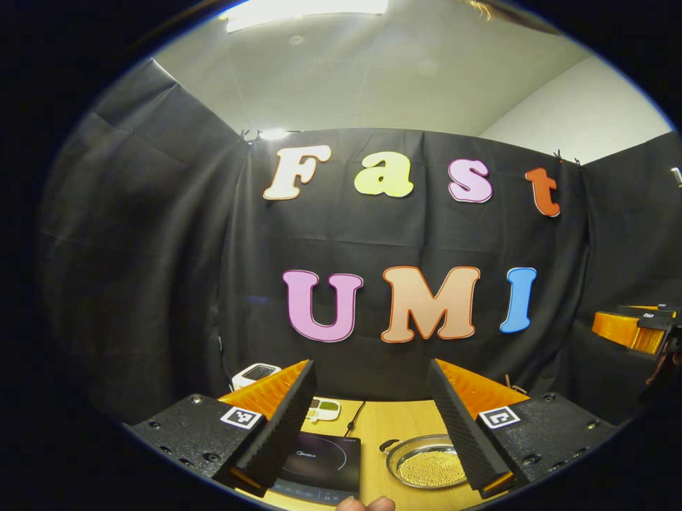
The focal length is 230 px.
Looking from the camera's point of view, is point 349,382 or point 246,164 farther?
point 246,164

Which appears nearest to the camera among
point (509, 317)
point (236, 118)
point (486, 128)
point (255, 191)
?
point (509, 317)

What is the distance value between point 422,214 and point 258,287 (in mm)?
718

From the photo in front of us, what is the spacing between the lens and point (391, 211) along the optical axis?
0.830 meters

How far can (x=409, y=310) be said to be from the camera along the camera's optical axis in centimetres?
73.4

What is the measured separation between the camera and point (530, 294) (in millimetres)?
663

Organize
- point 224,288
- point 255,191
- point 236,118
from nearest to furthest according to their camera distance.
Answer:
point 224,288, point 255,191, point 236,118

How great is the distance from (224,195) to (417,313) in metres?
1.044

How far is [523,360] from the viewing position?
0.633 m

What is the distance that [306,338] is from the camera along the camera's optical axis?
0.791 m

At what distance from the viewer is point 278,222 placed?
0.921 meters

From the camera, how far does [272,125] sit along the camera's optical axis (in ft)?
7.398

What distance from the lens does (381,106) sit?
188.1cm

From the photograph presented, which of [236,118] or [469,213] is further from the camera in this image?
[236,118]

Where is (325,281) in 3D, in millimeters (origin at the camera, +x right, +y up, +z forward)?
(-59, -106, 812)

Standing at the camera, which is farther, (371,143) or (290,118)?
(290,118)

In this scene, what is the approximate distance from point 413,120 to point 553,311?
2.431 m

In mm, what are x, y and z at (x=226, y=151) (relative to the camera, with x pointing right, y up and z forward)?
(-636, 628, 994)

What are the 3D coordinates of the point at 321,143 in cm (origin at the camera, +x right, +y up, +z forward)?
(-11.9, 65.5, 104.5)

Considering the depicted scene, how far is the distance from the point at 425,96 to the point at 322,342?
2.512m

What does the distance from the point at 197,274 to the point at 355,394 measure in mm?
841

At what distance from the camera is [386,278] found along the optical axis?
2.505 feet

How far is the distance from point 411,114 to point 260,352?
2667 mm
